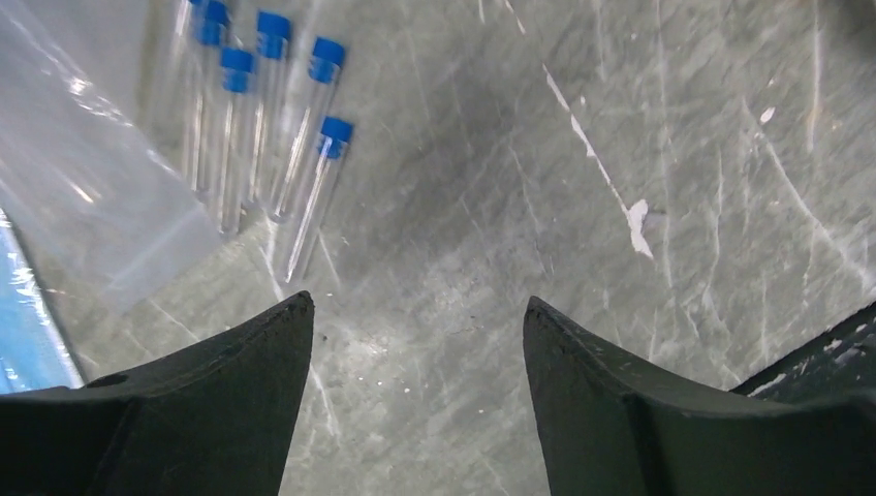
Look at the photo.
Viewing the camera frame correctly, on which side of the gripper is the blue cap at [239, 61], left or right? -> left
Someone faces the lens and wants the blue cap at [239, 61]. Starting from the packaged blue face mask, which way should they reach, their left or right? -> left
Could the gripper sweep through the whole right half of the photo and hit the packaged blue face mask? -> no
